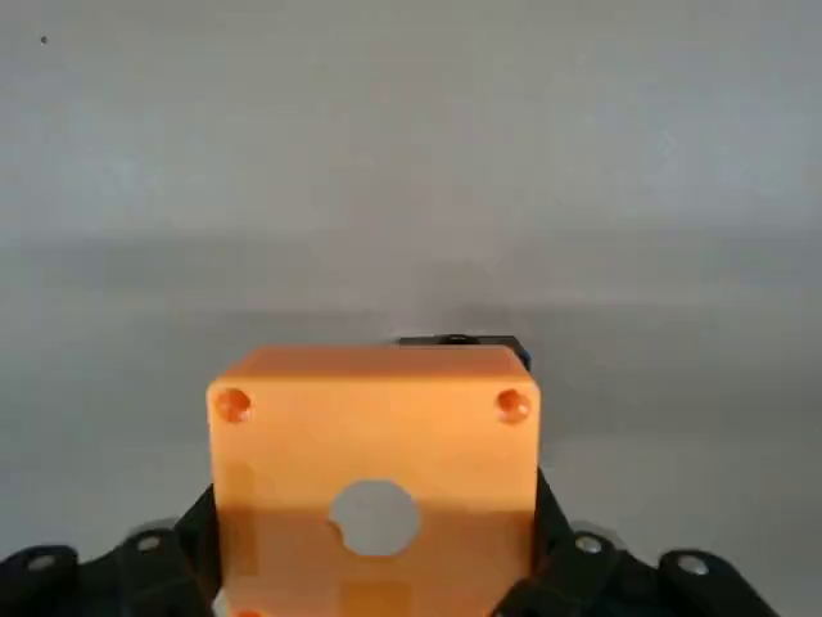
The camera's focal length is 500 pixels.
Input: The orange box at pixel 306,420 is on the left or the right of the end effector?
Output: left
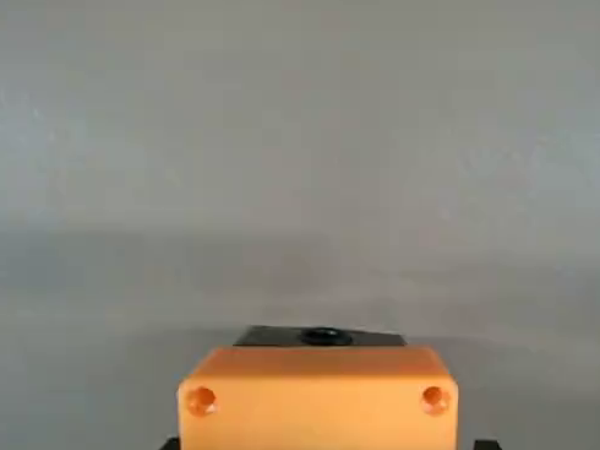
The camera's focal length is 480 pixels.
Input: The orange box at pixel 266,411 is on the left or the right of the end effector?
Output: left
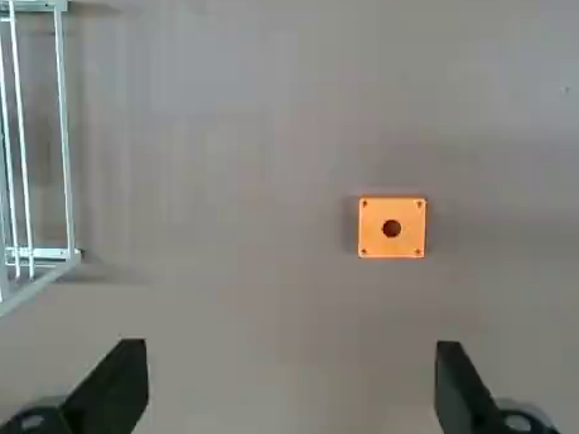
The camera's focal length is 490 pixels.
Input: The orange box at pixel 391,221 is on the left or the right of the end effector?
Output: right
